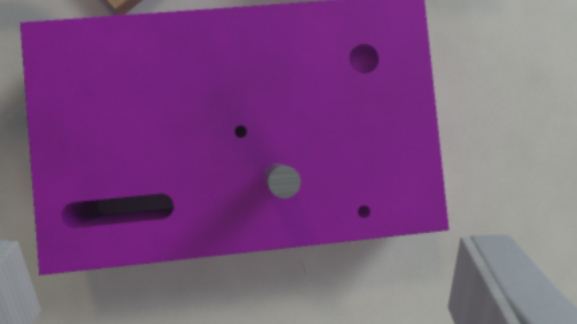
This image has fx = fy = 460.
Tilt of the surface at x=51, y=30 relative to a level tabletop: 0 deg
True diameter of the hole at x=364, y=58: 0.01 metres
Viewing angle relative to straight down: 5 deg
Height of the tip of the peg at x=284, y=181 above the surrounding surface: 0.03 metres
